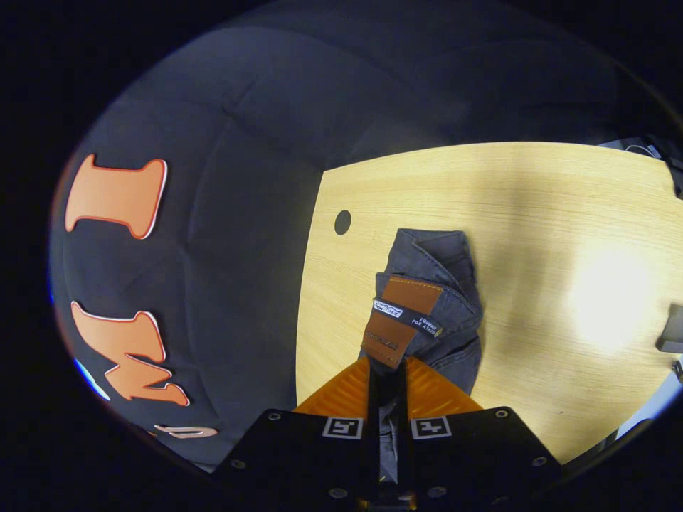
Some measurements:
Prompt: Under 400 millimetres from the camera, the spot at <312, 171>?
Response: No.

Prompt: Which is nearest the camera out of the spot at <341, 272> and the spot at <244, 276>?
Response: The spot at <341, 272>.

Prompt: If I'm looking through this camera, how far away is the spot at <225, 391>?
Response: About 541 millimetres.

Prompt: What's the spatial distance between the spot at <244, 276> and the spot at <366, 412>?
Response: About 549 millimetres.

Prompt: How far is the spot at <265, 203> from where the picture was taken?
Response: About 546 millimetres.

